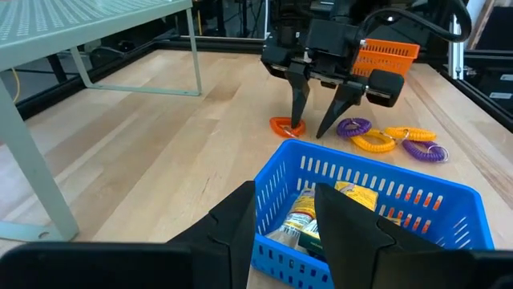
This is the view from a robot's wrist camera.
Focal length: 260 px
Relative to the gripper, how far over to the left or right is the blue tray at (385, 197)? Round it. Use a full sentence.
Laterally, the blue tray at (385, 197) lies away from the gripper tips by 11 cm right.

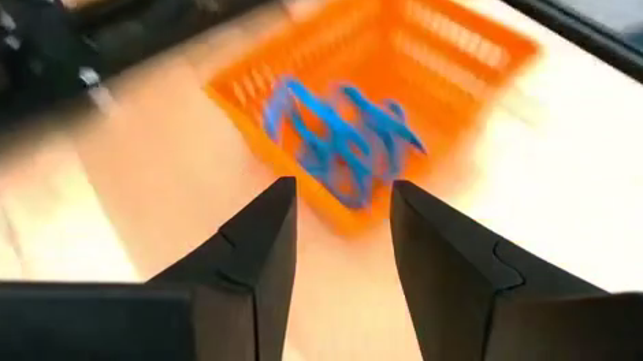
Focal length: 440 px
Relative to the gripper, how far over to the left or right is the orange tray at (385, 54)? Round it. Use a full sentence.
Laterally, the orange tray lies away from the gripper tips by 5 cm right.

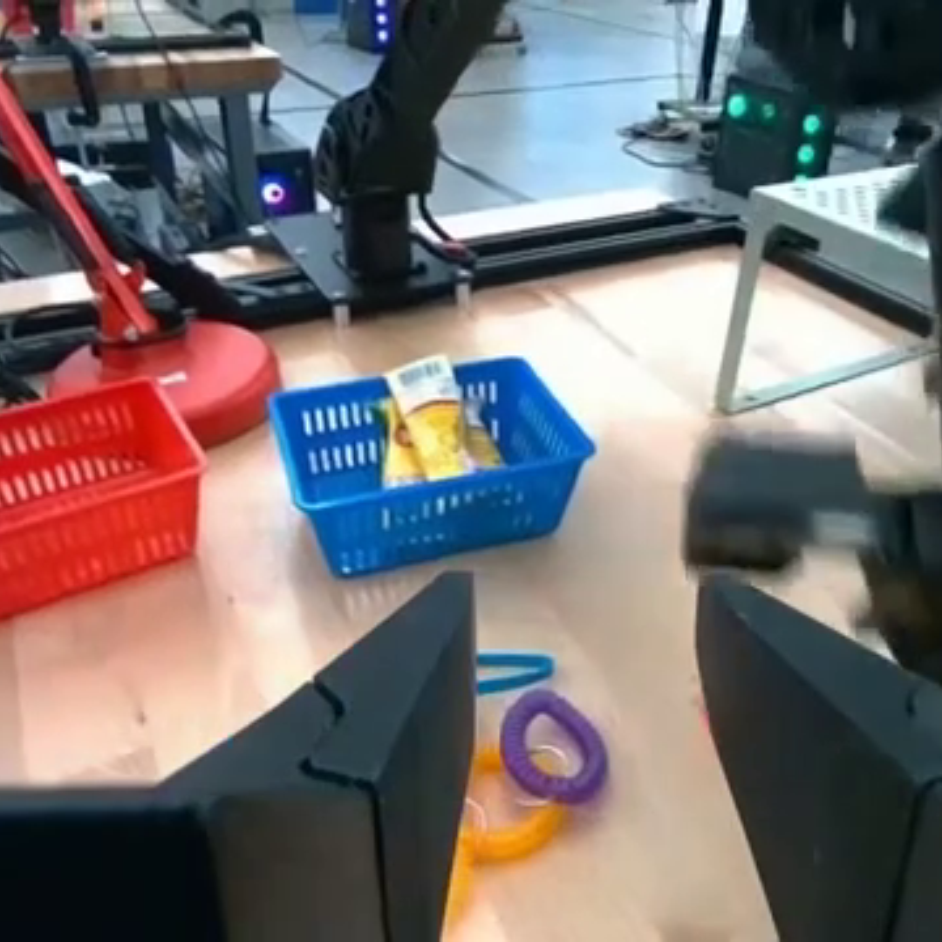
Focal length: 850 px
Relative to the gripper, how far over to the left or right is the blue tray at (430, 495)? Round it. Use a full sentence.
Laterally, the blue tray at (430, 495) lies away from the gripper tips by 5 cm left.

